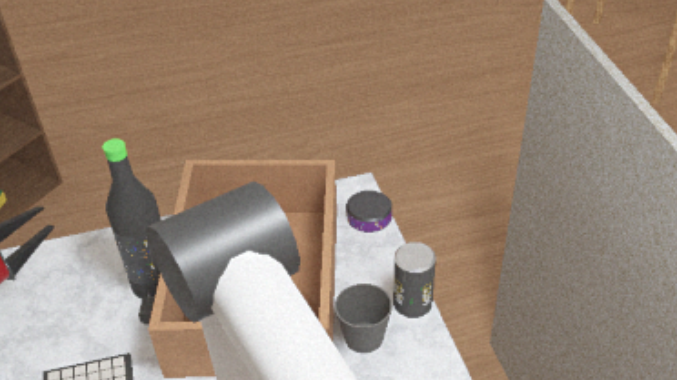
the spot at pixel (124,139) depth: 2.89 meters
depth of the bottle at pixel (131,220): 1.32 meters
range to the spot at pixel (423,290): 1.34 meters
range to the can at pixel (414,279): 1.32 meters
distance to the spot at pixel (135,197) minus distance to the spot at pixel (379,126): -1.59 meters
